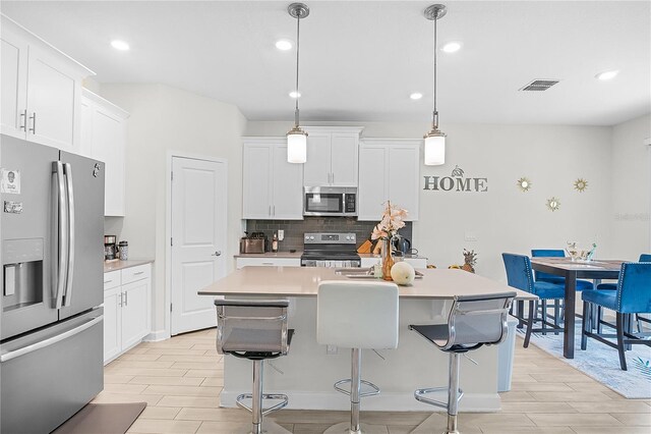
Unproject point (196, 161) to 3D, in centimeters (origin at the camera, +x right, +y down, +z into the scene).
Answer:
(-151, -65, 449)

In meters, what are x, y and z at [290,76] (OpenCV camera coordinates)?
(-0.36, -1.42, 3.90)

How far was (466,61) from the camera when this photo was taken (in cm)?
346

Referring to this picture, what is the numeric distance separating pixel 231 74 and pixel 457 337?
3.22m

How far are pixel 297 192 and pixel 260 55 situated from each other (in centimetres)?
208

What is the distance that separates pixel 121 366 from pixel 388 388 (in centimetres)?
239

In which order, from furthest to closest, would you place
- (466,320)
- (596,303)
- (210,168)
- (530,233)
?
1. (530,233)
2. (210,168)
3. (596,303)
4. (466,320)

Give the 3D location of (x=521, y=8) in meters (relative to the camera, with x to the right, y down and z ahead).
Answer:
(1.33, -1.41, 2.61)

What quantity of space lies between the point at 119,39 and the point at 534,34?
331cm

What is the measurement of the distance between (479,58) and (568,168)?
316cm

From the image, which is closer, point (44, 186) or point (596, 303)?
point (44, 186)

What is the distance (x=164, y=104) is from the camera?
13.9 ft

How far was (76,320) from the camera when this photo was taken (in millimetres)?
2506

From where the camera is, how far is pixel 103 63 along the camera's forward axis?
365cm

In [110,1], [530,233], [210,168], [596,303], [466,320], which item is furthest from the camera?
[530,233]

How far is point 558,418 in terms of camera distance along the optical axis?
8.59 ft

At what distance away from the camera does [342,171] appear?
17.0 feet

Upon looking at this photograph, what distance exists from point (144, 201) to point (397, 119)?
345 centimetres

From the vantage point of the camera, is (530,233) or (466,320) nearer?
(466,320)

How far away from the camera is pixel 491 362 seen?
2.68 m

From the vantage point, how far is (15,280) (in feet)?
6.68

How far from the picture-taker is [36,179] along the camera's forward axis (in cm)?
214

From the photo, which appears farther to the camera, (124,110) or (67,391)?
(124,110)
